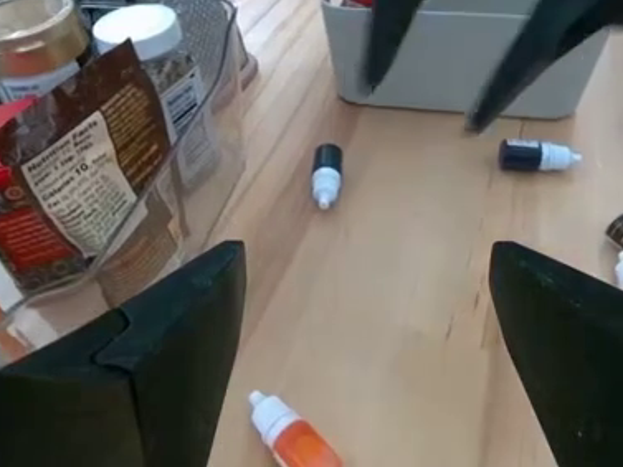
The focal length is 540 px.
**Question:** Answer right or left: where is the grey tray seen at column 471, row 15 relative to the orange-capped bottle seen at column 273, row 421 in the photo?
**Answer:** right

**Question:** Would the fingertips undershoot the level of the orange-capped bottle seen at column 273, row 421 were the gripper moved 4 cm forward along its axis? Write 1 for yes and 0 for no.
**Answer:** 1

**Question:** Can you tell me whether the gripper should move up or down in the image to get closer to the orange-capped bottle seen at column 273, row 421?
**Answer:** down

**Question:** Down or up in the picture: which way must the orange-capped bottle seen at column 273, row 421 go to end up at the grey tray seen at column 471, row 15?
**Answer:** up

